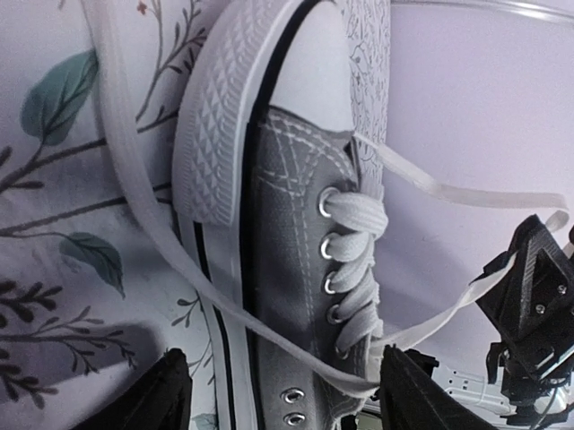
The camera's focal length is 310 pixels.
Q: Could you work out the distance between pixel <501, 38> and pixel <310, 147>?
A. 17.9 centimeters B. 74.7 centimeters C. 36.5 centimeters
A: B
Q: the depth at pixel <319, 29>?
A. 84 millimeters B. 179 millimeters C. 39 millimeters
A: A
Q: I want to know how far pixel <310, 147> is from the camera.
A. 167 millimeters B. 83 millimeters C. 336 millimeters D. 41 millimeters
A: B
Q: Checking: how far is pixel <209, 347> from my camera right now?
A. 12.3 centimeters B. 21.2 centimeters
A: A
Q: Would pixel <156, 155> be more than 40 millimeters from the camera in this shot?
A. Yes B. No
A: A
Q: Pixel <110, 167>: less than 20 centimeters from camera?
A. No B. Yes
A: B
